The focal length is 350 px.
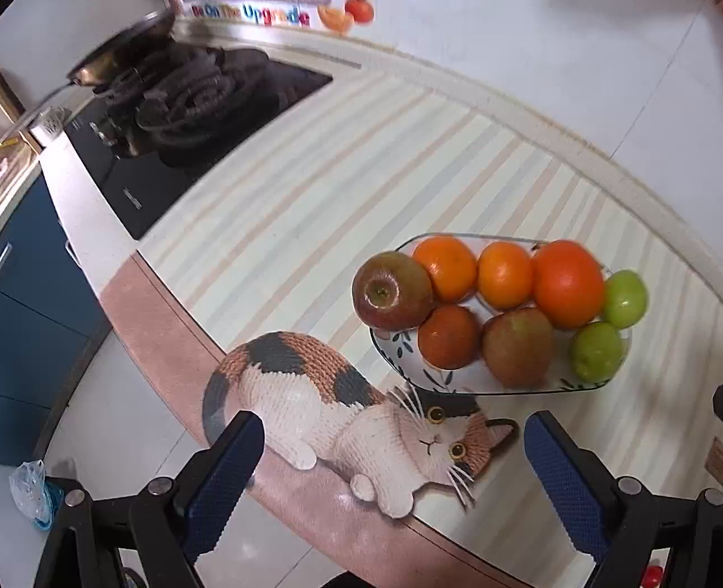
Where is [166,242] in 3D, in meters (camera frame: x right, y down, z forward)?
(-0.252, -0.068, 0.389)

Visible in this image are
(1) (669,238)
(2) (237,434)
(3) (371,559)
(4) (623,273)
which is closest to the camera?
(2) (237,434)

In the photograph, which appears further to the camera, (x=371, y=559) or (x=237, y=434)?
(x=371, y=559)

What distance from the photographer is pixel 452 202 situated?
0.383 m

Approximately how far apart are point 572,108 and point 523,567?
0.539m

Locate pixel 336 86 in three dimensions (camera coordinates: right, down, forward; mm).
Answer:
(-48, -342, 491)

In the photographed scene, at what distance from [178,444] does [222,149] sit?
1038 millimetres

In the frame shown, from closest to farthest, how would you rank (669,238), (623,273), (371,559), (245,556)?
(371,559), (623,273), (669,238), (245,556)

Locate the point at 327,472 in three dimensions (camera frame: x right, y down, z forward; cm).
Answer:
(-3.3, 15.9, 27.8)

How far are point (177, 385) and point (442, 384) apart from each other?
26.8 cm

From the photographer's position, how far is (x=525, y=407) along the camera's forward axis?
0.287 meters

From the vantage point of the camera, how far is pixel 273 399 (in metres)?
0.307

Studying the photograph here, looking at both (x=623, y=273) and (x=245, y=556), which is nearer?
(x=623, y=273)

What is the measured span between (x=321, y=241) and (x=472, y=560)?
36.0cm

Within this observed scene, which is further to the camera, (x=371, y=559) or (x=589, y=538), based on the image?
(x=371, y=559)

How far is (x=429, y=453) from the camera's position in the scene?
279 mm

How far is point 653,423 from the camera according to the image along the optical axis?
0.855ft

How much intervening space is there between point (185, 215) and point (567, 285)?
1.461 ft

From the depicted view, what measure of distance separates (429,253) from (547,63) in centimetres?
31.2

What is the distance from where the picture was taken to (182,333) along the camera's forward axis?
34.0 centimetres

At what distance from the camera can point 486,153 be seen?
414 mm

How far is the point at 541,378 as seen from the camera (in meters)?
0.258

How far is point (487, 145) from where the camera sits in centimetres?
42.0
